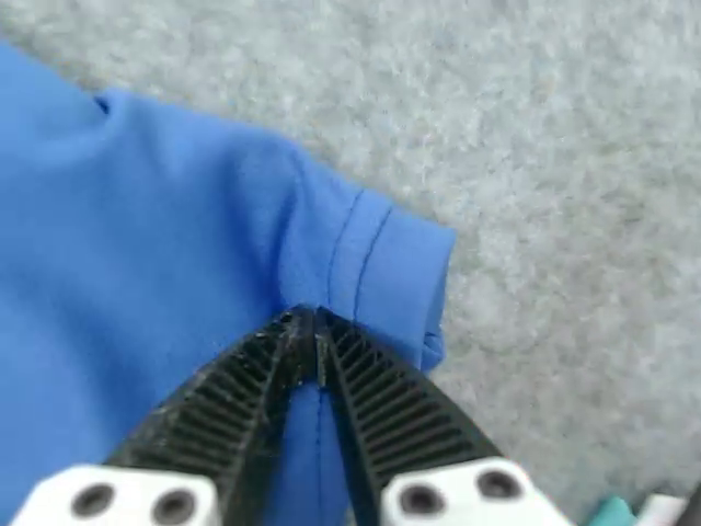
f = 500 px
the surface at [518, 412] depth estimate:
13.8 cm
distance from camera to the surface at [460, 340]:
13.3 cm
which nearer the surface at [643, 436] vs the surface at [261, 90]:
The surface at [261, 90]
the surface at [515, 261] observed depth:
13.3 cm
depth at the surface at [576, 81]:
13.1 cm
